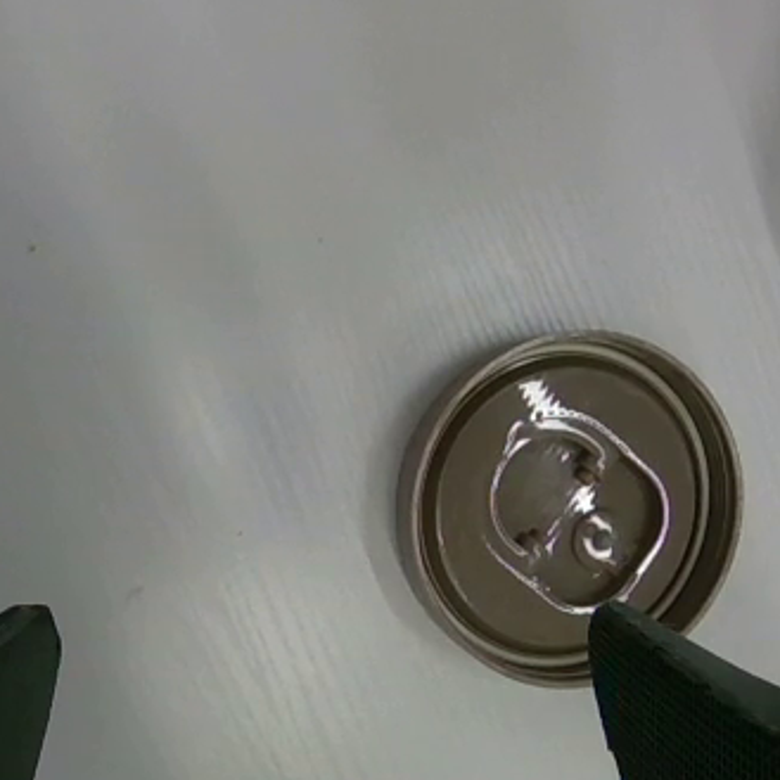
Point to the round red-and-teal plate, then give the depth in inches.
This image doesn't seem to have a round red-and-teal plate in it.
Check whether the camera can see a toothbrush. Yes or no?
No.
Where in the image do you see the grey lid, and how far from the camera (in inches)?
<570, 508>, 12 inches
